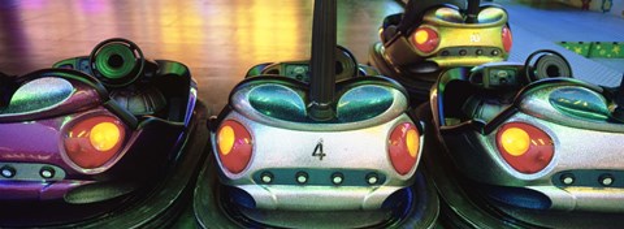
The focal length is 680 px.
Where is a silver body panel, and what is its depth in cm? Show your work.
Position in the image: (336, 159)
Edges: (219, 164), (416, 167)
Size in the image = √((416 − 219)² + (167 − 164)²) = 197 px
Actual size ≈ 79.2 cm
Depth = focal length × actual size / size in the image = 680 × 79.2 / 197 = 273.4 cm
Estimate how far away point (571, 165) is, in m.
2.73
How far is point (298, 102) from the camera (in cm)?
278.2
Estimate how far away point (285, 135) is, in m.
2.72
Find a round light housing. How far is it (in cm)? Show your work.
Position in the image: (94, 141)
Edges: (66, 155), (122, 126)
Size in the image = √((122 − 66)² + (155 − 126)²) = 63 px
Actual size ≈ 25.5 cm
Depth = focal length × actual size / size in the image = 680 × 25.5 / 63 = 275.2 cm
